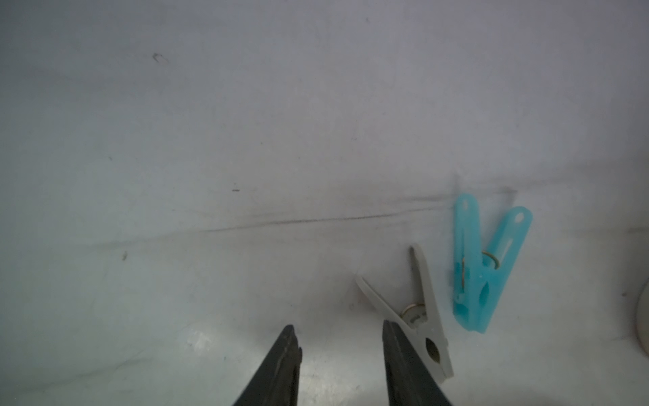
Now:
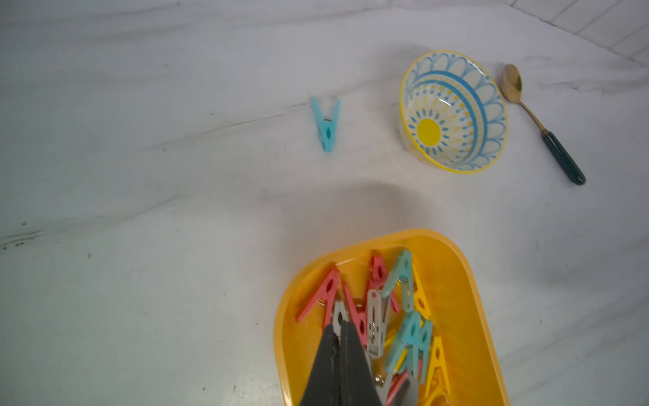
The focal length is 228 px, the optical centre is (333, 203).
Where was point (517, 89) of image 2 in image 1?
out of view
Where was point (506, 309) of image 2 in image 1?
out of view
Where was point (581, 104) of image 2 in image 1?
out of view
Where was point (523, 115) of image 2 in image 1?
out of view
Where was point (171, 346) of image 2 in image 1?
out of view
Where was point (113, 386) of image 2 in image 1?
out of view
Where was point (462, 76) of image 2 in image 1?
out of view
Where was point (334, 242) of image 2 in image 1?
out of view
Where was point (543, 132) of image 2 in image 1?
out of view
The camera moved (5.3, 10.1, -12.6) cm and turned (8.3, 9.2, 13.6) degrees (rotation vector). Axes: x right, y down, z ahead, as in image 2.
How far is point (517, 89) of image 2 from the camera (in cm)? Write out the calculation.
Same point in image 1: out of view, so can't triangulate
Estimated depth ≈ 30.9 cm
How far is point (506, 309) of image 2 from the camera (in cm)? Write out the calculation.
Same point in image 1: out of view, so can't triangulate
Estimated depth ≈ 26.5 cm
